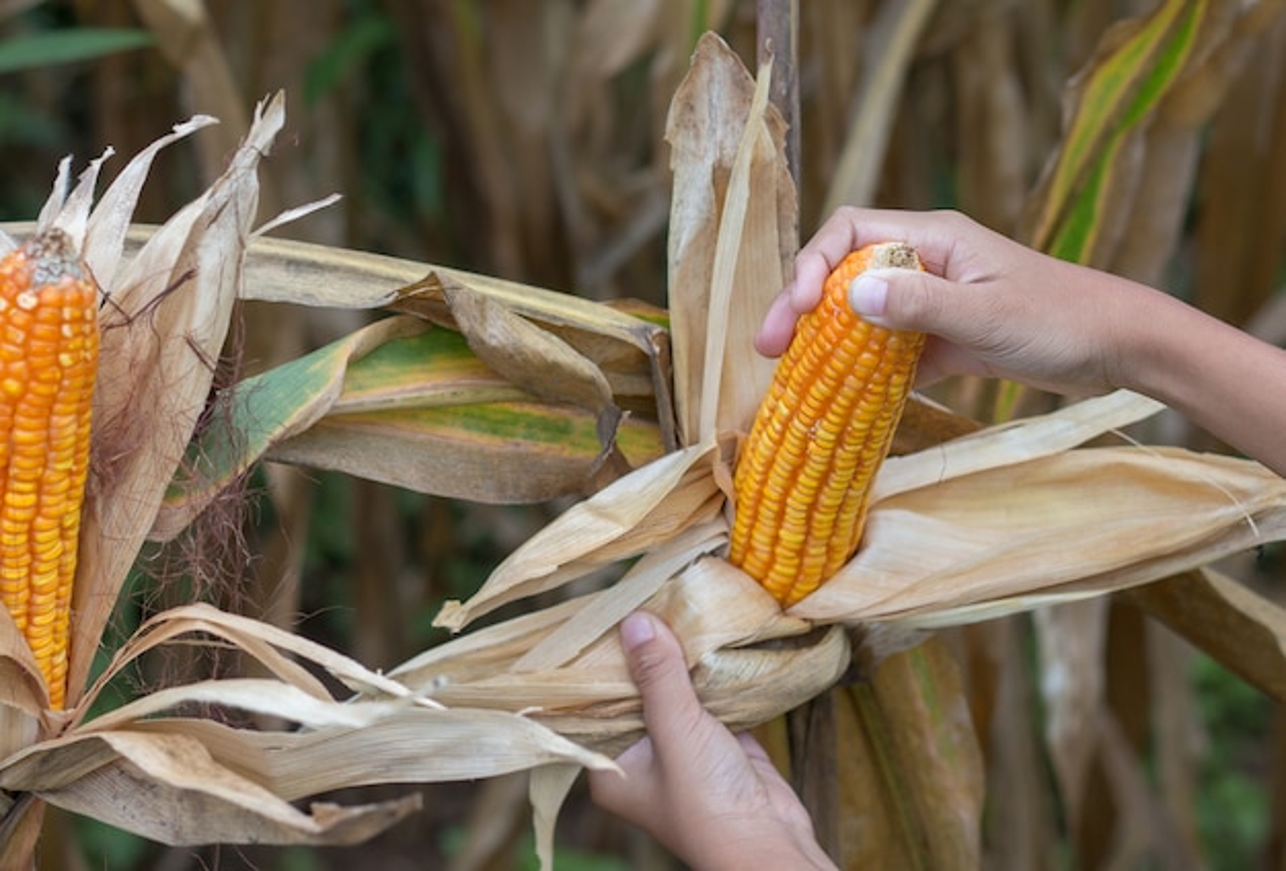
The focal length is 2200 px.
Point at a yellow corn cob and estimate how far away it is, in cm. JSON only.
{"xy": [820, 436], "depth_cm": 86.8}
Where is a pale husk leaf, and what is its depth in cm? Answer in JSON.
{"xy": [159, 372], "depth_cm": 87.6}
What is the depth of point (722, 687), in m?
0.924
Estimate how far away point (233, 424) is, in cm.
89.7
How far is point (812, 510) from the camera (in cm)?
90.6
